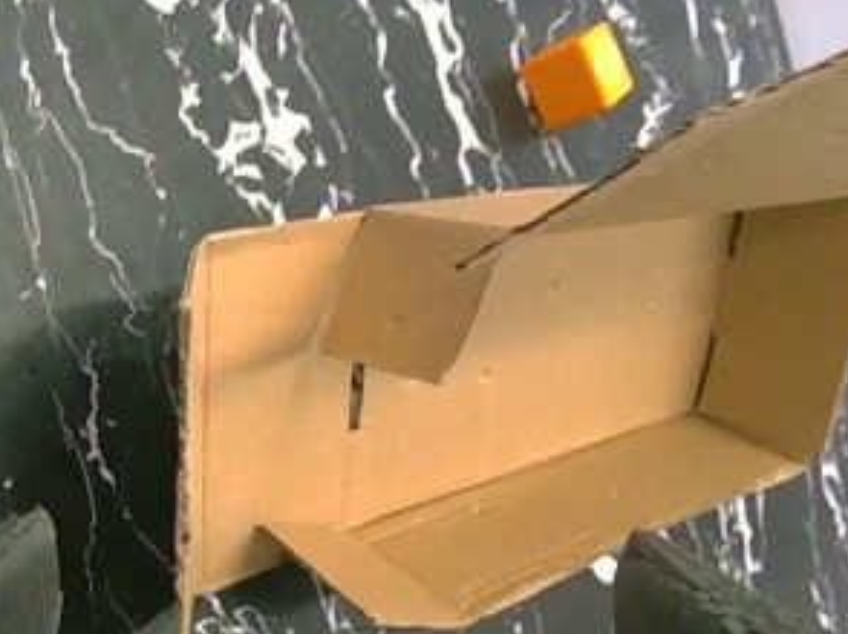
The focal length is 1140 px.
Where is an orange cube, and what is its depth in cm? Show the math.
Pixel: (578, 76)
Endpoints: (528, 100), (623, 58)
Apparent size = sqrt((623 - 528)**2 + (100 - 58)**2) = 104 px
Physical size ~ 4.0 cm
Depth = focal length * physical size / apparent size = 1140 * 4.0 / 104 = 43.8 cm
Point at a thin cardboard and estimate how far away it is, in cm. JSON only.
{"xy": [636, 327], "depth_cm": 34.8}
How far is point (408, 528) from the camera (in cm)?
29.5
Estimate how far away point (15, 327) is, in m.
0.25
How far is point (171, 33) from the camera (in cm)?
30.5
